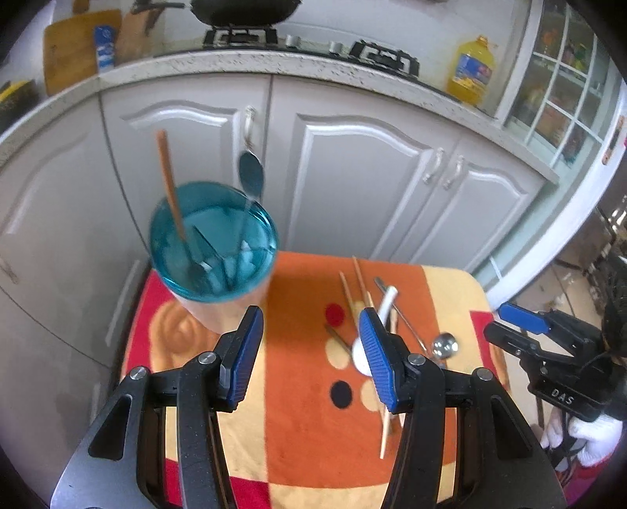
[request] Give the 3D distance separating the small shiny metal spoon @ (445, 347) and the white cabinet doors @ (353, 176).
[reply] approximately 43.5 cm
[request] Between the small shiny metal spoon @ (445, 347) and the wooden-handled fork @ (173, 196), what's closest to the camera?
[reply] the wooden-handled fork
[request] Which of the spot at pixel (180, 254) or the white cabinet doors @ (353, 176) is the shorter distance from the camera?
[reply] the spot at pixel (180, 254)
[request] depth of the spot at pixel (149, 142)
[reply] approximately 45.5 cm
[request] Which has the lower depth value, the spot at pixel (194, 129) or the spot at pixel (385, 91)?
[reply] the spot at pixel (385, 91)
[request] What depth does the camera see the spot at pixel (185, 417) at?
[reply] approximately 4.9 cm
